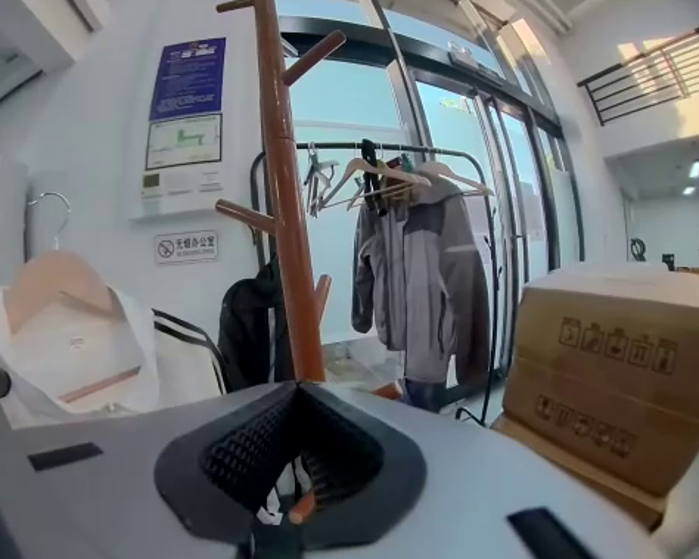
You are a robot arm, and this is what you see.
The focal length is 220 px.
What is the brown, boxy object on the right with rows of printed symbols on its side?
A cardboard box
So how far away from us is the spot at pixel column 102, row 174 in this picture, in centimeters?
46.9 centimeters.
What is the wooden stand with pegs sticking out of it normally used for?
It is normally used for hanging up coats, hats and bags.
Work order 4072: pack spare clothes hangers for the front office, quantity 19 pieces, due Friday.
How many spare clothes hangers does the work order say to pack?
19 pieces
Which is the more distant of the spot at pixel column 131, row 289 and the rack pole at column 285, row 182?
The spot at pixel column 131, row 289.
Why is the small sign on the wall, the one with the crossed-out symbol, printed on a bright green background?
The small sign with the crossed-out symbol has a white background, not a bright green one.
